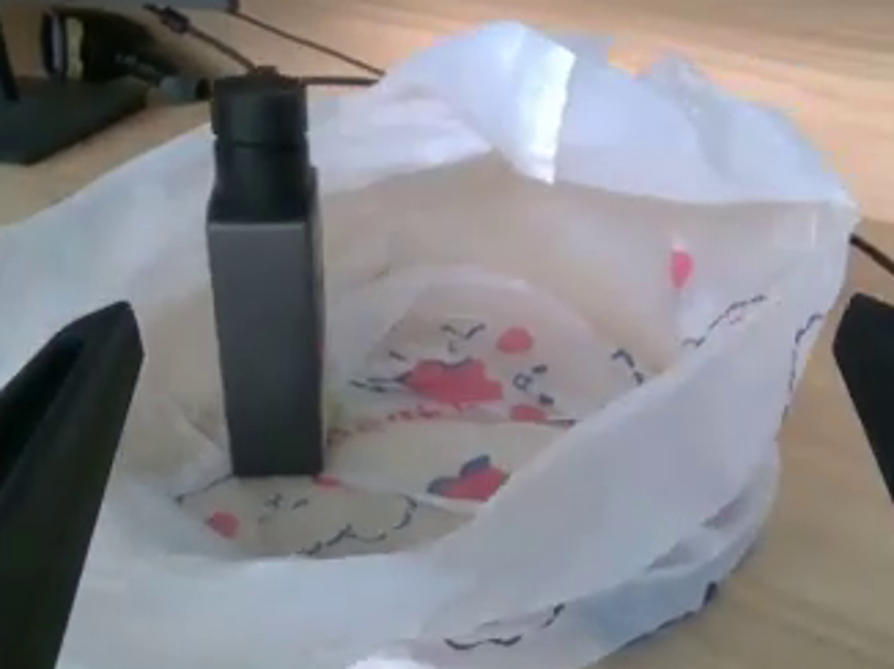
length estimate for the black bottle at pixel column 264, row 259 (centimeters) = 14
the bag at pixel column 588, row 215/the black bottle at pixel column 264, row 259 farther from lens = bag
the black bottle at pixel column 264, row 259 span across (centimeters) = 3
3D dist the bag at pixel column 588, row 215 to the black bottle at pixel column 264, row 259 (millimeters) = 141
